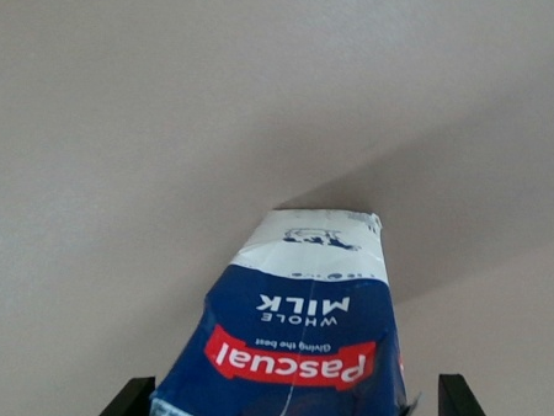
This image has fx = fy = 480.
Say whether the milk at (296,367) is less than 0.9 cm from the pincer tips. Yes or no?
No

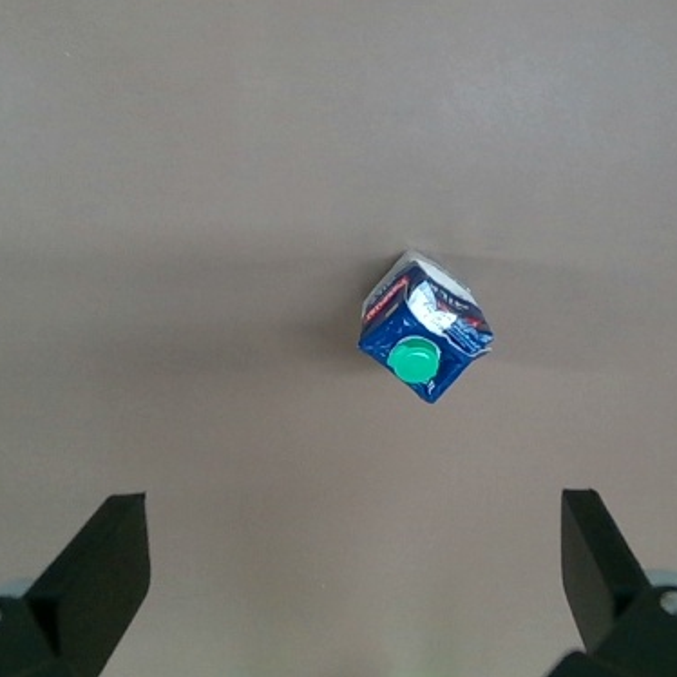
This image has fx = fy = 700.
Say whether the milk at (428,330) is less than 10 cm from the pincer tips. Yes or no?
No

